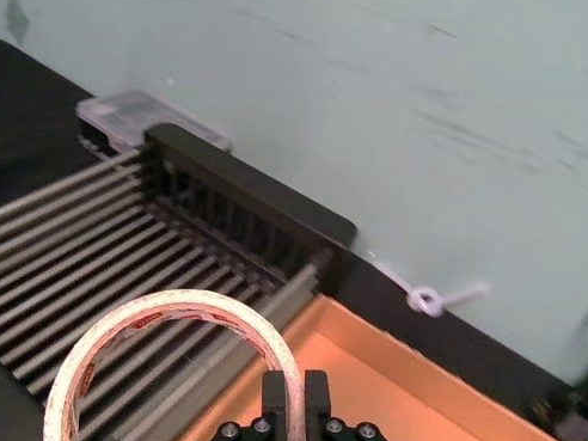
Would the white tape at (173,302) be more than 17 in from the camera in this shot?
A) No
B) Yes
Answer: A
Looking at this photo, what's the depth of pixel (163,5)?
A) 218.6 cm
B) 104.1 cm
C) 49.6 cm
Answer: C
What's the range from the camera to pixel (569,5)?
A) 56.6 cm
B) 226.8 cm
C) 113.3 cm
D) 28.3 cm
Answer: D
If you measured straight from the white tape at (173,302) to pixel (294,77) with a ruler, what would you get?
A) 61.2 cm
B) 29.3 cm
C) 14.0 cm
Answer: B
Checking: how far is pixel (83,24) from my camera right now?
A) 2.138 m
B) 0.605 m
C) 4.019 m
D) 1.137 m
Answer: B
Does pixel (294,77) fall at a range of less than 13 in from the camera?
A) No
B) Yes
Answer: A
